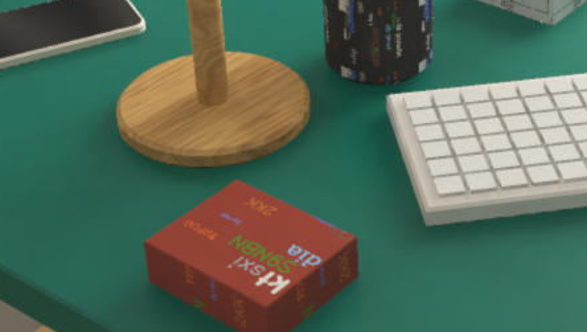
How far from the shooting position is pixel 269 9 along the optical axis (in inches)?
40.73

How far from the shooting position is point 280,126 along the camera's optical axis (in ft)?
2.88

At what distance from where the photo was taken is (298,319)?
0.74 metres

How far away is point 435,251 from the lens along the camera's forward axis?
78.6 cm

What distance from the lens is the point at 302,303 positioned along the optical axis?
2.413ft

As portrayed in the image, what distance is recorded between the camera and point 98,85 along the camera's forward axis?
3.138 feet

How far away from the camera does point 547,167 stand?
81.9 cm

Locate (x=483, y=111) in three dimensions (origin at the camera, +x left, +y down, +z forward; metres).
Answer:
(-0.121, -0.034, 0.873)

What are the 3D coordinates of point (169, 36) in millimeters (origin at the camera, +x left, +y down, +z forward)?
(90, -94, 1008)

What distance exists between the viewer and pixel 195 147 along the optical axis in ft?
2.83

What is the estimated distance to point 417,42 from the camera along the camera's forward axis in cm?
92.3
